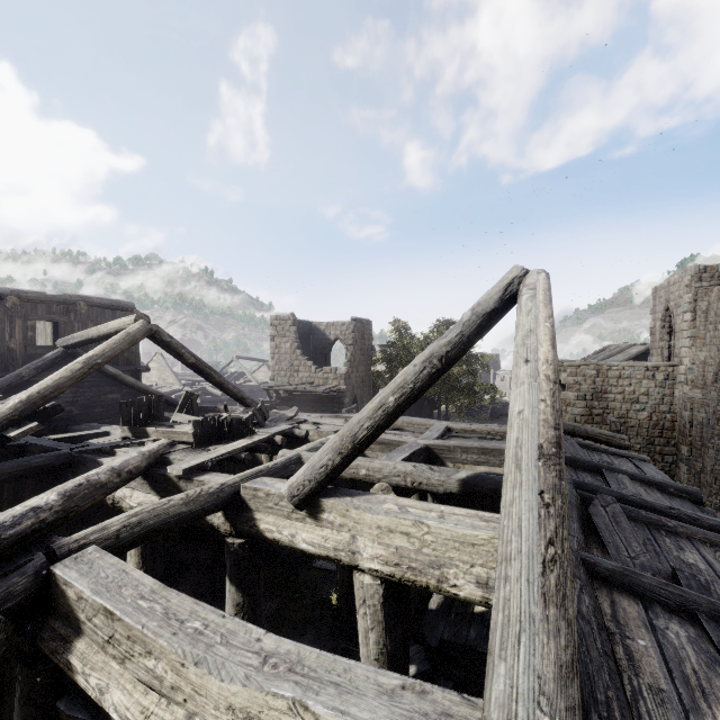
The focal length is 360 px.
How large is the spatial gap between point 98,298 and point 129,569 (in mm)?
15441

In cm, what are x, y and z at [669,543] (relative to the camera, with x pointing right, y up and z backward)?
(363, -215, -421)

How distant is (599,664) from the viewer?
2.13 meters

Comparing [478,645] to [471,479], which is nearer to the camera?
[471,479]

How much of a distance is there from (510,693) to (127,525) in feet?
13.8

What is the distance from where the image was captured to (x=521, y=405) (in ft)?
10.4

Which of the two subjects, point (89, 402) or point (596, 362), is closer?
point (89, 402)

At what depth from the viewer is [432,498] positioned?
324 inches

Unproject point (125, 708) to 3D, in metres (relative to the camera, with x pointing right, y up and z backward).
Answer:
(-1.71, -2.54, -2.62)

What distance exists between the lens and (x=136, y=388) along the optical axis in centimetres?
1372

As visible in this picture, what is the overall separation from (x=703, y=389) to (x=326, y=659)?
20732 millimetres

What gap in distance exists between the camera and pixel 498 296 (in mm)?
5219

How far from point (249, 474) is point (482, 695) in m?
6.66

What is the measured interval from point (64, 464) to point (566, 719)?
932 cm

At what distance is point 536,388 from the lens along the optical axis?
327 centimetres

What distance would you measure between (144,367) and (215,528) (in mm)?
13783

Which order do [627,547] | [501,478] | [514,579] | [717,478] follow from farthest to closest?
[717,478] → [501,478] → [627,547] → [514,579]

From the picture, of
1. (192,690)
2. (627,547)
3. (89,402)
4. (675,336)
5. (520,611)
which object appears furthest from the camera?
(675,336)

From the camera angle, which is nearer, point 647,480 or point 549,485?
point 549,485

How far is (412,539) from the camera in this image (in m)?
4.32

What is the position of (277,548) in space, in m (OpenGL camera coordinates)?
(-3.18, -7.25, -13.84)

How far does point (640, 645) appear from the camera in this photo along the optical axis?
2574 mm

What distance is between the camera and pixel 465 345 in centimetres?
515
